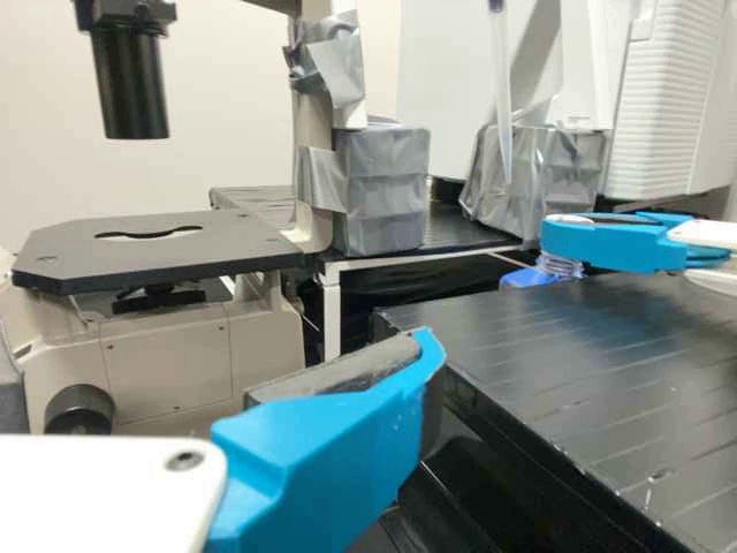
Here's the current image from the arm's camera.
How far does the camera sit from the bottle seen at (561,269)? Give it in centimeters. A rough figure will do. About 42cm
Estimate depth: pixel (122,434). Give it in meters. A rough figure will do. About 0.38m
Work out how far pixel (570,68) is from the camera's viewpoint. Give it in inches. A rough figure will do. About 20in
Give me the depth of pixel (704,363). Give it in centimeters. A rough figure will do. About 26cm
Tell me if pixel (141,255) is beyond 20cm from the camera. Yes
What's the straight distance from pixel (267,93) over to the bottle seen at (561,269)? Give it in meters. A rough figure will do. About 0.91m
